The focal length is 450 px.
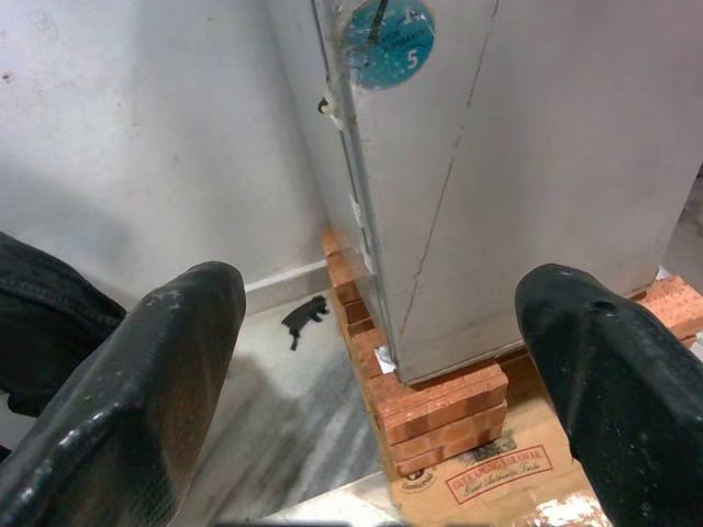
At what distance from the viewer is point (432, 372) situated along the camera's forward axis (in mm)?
664

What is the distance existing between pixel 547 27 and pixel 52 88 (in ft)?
2.48

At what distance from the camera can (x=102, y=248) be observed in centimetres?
91.5

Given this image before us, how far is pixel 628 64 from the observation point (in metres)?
0.41

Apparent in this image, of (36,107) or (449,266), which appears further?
(36,107)

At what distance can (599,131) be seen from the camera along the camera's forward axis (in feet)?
1.50

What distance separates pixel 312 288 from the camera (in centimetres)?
111.5

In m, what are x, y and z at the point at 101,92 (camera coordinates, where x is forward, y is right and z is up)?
(0.754, -0.426, 0.297)

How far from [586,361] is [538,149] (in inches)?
16.68

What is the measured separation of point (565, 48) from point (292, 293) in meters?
0.84

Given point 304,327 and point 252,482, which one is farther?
point 304,327

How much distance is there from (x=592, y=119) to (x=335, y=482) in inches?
27.75

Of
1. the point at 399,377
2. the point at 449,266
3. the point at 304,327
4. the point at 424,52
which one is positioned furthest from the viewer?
the point at 304,327

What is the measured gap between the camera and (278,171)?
3.025 ft

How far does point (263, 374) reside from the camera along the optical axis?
3.226ft

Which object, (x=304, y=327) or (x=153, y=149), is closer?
(x=153, y=149)

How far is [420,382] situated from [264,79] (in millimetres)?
601

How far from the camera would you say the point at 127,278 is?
972 millimetres

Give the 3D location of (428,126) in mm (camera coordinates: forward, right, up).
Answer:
(399, 68, 126)

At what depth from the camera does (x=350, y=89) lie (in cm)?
35.9

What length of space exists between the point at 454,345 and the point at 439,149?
315 mm

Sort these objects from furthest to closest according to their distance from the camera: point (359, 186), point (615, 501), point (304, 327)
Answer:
point (304, 327) > point (359, 186) > point (615, 501)

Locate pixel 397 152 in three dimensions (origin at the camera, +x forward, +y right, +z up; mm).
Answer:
(408, 41, 105)
